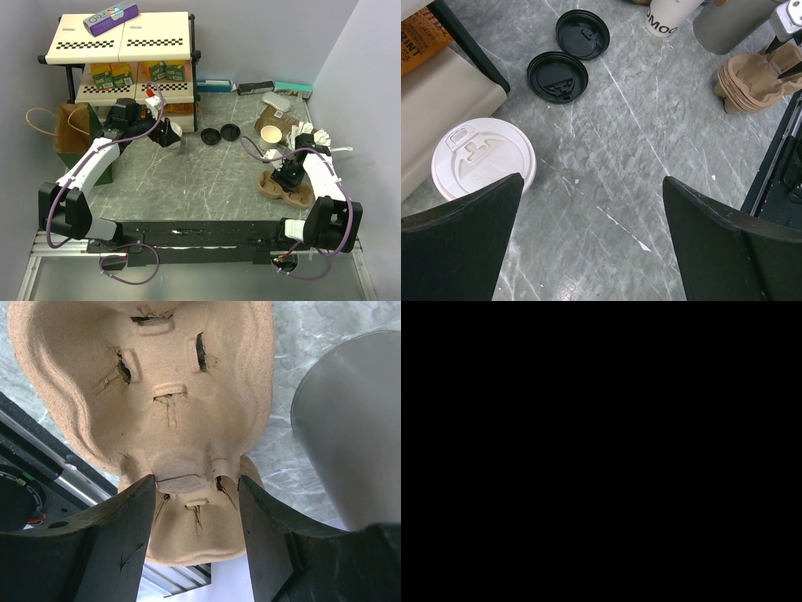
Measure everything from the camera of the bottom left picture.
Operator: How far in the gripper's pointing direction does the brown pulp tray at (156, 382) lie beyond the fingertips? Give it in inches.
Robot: For the fingertips to be even with the brown pulp tray at (156, 382), the arm must advance 2 inches.
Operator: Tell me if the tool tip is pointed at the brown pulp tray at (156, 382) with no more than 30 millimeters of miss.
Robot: No.
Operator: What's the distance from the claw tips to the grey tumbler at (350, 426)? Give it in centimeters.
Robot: From the fingertips, the distance to the grey tumbler at (350, 426) comes to 9 centimeters.
